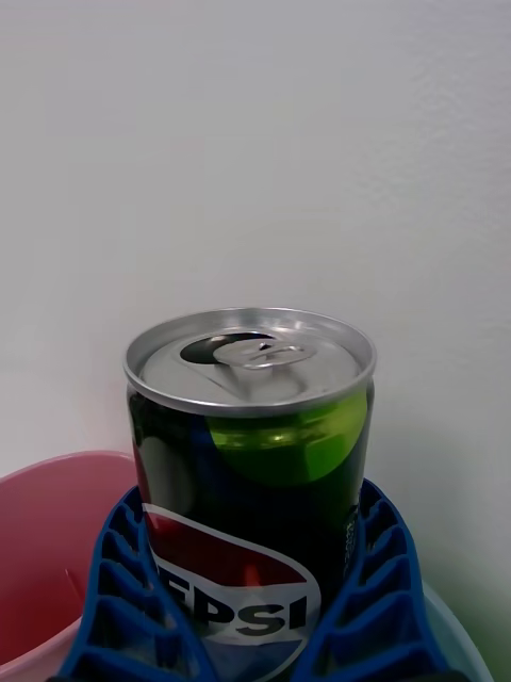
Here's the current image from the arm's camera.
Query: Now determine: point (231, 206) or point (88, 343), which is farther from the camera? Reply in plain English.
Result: Comparing point (231, 206) with point (88, 343), the object at greater depth is point (88, 343).
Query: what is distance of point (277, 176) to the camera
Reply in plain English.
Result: Point (277, 176) appears at a camera distance of 17.3 cm.
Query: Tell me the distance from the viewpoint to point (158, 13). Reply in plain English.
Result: The camera sees point (158, 13) at a depth of 17.3 cm.
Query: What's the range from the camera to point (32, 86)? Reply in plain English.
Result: The estimated depth of point (32, 86) from the camera is 23.3 cm.
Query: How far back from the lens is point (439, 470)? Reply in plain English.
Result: The z-distance from the camera to point (439, 470) is 18.6 cm.
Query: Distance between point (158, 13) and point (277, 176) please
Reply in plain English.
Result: Point (158, 13) and point (277, 176) sit about 8.5 cm from each other.
